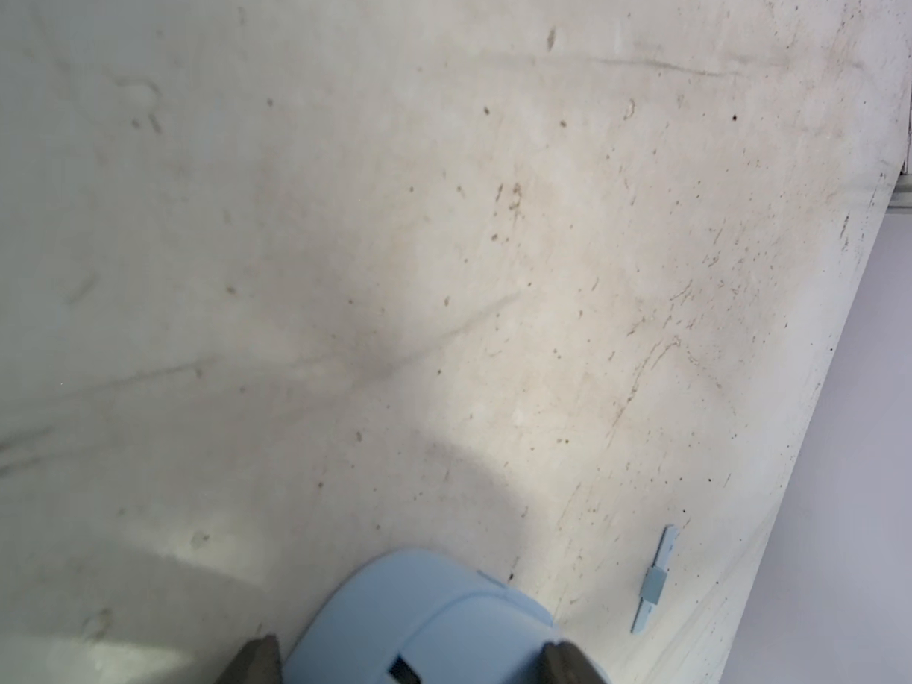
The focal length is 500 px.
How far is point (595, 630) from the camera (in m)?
0.227
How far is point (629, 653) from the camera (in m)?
0.274
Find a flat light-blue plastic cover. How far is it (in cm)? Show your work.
Pixel: (654, 580)
Edge pixels: (637, 634), (673, 525)
Apparent size = √((673 - 637)² + (634 - 525)²) = 115 px
Physical size ≈ 5.8 cm
Depth = focal length · physical size / apparent size = 500 · 5.8 / 115 = 25.2 cm
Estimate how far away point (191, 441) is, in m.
0.079
